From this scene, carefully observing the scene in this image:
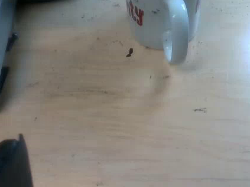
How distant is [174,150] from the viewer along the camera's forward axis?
0.341 m

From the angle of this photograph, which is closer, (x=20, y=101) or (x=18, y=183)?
(x=18, y=183)

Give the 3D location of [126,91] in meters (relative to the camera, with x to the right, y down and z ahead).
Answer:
(0.002, -0.003, 0.384)

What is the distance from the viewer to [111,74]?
398 millimetres

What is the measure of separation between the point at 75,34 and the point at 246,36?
20.2 cm

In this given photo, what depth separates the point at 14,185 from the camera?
0.311ft

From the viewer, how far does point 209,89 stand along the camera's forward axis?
1.236 ft

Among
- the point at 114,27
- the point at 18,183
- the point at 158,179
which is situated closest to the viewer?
the point at 18,183

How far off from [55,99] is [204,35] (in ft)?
0.609

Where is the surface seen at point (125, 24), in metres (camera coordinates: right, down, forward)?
(0.000, -0.085, 0.440)

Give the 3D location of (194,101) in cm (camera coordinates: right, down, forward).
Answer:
(7.1, 0.8, 37.0)

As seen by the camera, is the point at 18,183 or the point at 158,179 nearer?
the point at 18,183

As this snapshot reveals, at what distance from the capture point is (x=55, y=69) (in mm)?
408

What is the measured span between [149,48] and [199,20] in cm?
7.4

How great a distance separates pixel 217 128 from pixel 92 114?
0.126m

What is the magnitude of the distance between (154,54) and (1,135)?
0.183 meters

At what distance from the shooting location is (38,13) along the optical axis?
461 millimetres

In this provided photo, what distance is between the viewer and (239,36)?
0.415 metres

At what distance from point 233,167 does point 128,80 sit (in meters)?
0.140

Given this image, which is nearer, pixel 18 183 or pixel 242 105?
pixel 18 183

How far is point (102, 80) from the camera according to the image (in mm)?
395

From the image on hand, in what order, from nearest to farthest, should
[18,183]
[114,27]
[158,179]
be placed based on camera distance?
[18,183], [158,179], [114,27]

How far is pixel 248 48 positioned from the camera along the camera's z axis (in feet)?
1.323
